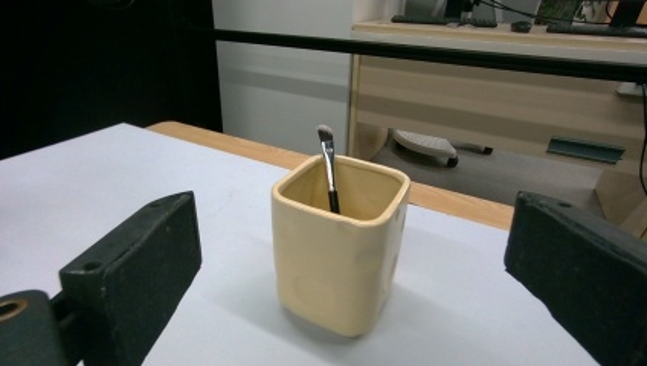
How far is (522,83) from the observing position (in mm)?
1146

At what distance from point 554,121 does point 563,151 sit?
122 millimetres

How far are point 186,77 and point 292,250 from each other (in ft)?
4.86

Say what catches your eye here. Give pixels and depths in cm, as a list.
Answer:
- slim black brush [328,166]: 25.9 cm

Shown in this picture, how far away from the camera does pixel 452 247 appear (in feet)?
1.10

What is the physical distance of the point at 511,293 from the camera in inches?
11.21

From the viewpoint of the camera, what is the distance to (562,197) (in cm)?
154.5

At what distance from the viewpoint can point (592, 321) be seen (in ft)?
0.22

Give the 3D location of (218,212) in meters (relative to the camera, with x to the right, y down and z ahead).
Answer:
(-0.120, 0.035, 0.383)

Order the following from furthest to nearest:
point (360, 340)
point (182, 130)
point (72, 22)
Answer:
point (72, 22), point (182, 130), point (360, 340)

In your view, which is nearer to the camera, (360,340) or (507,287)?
(360,340)

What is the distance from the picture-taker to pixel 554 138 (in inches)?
46.35

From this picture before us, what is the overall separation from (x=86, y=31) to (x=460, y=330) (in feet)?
5.13

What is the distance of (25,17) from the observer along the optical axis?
1106 mm

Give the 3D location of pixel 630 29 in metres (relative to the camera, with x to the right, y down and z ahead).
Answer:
(1.047, -0.521, 1.125)

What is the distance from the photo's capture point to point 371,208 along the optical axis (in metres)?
0.27

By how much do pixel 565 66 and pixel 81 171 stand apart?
106.7cm
